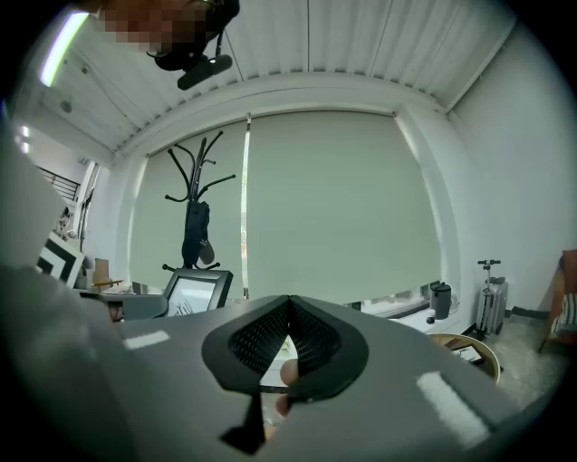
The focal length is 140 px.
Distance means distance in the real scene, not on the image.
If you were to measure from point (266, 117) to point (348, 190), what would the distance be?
1179 millimetres

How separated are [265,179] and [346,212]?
27.55 inches

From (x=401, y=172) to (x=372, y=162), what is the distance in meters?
0.309

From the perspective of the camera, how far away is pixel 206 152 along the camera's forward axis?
602mm

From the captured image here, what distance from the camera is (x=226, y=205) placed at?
1083mm

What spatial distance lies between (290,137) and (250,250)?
3.562 feet

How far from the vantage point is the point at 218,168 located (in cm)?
115.6

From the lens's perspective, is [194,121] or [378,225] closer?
[378,225]

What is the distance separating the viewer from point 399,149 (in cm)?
101.6

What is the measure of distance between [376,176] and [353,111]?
2.843ft

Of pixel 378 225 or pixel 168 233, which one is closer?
pixel 378 225

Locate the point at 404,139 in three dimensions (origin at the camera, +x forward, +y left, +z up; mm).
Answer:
(1027, -1261, 984)

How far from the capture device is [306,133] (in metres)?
1.121

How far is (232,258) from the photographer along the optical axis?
101.0 centimetres

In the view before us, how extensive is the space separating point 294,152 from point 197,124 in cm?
127.9

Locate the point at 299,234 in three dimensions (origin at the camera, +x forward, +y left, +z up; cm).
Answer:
(99.0, -8.0, -2.3)

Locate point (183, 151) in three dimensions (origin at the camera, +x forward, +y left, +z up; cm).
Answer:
(126.5, 128.0, 95.4)

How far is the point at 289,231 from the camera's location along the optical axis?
39.36 inches

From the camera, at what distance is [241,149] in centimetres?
116.4

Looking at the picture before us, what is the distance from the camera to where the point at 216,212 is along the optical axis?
1.083 meters

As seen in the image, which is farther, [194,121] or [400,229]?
[194,121]
